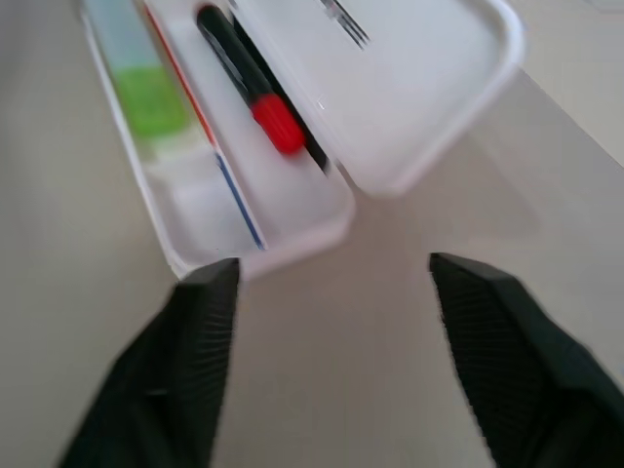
### Find the depth of the point at (241, 37). In cm, please. Digits only.
22.2

### Tell me how far into the scene the point at (272, 32) sits, measured from the camera. In cm, please. Digits only.
21.1

### Camera-to-point at (179, 270) range in cm? Digits only.
16.1

